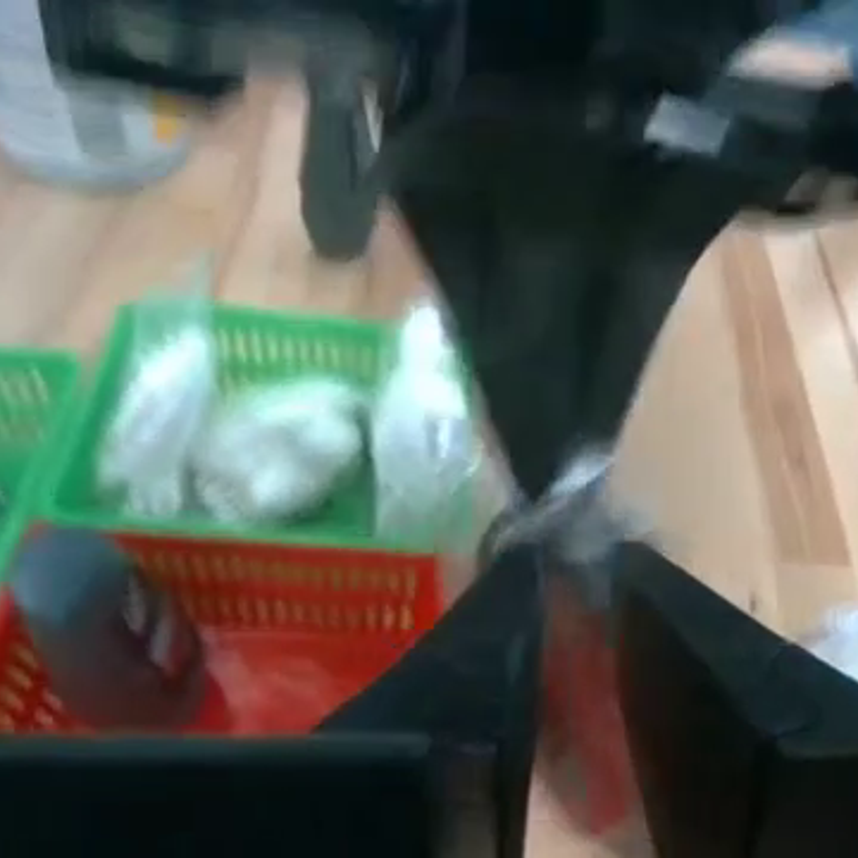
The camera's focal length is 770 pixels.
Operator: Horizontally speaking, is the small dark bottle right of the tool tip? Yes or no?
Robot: no
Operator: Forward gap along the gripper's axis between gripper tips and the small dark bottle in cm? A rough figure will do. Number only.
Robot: 8
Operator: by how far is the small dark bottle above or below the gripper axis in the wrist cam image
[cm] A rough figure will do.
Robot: down by 7
